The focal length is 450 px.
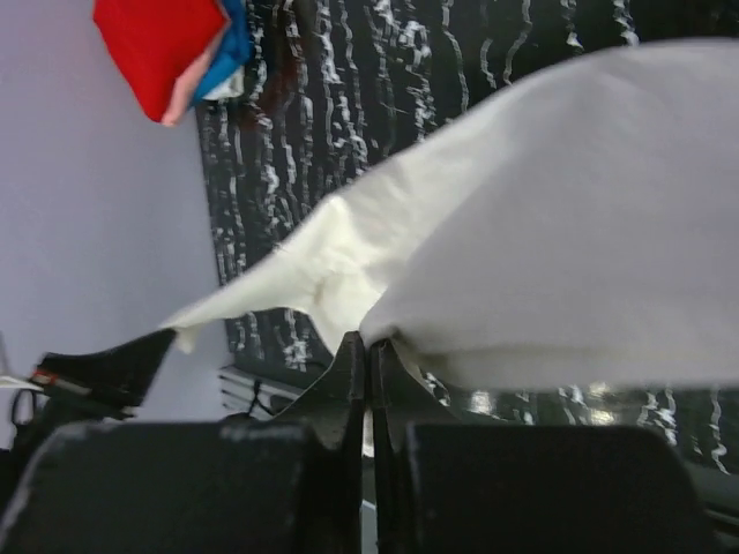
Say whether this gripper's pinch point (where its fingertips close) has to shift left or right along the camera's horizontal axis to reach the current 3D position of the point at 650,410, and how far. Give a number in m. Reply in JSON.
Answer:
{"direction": "right", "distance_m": 0.211}

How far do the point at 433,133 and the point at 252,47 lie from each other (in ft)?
1.18

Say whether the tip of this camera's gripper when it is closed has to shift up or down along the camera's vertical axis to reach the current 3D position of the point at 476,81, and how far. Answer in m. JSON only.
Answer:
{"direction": "up", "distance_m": 0.195}

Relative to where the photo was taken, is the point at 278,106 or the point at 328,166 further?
the point at 278,106

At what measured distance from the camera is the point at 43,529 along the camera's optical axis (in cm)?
2.9

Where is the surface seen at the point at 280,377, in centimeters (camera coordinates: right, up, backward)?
(-15.6, -15.9, -74.7)

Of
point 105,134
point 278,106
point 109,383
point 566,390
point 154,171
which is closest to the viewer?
point 566,390

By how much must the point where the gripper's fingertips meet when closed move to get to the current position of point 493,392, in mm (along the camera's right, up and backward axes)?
(119, -89, -293)

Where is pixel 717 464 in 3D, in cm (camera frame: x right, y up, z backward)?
(2.4, -1.3, -3.1)

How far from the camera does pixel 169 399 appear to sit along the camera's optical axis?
842mm

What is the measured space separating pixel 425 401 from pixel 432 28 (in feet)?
1.38

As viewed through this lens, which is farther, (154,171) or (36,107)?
(154,171)

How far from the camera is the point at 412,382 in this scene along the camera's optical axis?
0.10 m

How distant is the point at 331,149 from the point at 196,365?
54.4cm

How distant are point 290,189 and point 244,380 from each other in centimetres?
39.5

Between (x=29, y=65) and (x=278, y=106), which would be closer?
(x=278, y=106)

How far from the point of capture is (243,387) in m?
0.85

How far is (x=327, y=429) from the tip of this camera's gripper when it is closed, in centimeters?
7.8

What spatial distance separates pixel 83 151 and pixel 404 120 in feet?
1.90

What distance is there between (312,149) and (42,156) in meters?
0.46

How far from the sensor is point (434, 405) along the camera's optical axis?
0.282 feet

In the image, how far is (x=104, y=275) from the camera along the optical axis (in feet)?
2.48

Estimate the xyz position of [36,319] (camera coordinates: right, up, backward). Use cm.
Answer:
(-52.4, -5.8, -69.3)

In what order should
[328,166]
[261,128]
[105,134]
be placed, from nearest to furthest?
1. [328,166]
2. [261,128]
3. [105,134]

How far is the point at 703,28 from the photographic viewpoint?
0.28m

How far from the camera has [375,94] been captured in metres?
0.48

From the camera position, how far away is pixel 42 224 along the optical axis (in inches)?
27.50
